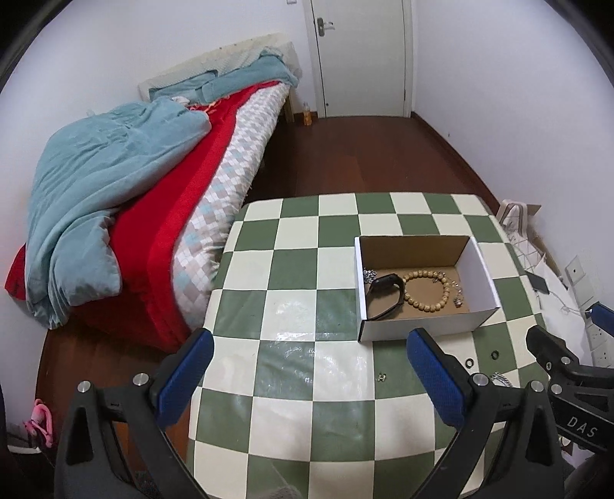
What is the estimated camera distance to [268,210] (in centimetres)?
46.1

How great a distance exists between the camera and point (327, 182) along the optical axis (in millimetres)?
1242

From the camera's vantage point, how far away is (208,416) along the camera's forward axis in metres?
0.233

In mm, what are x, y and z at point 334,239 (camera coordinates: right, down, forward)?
(43, -35, 392)

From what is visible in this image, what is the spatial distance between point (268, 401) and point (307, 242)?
25.4 cm

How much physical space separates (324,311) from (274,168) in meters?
1.294

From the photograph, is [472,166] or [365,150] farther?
[365,150]

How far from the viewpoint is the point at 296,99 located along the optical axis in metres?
1.792

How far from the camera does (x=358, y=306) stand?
253 mm

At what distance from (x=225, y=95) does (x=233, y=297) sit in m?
1.610

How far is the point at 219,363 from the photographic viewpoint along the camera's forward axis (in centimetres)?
28.0

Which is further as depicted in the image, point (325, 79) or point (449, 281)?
point (325, 79)

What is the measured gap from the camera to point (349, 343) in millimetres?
284

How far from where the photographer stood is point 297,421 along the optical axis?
0.749 feet

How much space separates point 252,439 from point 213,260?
31.7cm

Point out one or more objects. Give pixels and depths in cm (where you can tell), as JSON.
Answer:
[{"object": "wooden bead bracelet", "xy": [426, 286]}, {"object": "black watch band", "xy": [385, 295]}, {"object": "bed", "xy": [153, 191], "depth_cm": 48.8}, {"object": "open cardboard box", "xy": [398, 328], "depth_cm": 24.3}, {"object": "dark ring", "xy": [469, 362]}, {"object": "white door", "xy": [360, 57]}]

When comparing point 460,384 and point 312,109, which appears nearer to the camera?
point 460,384

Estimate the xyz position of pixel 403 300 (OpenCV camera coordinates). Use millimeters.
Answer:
(127, 54, 299)
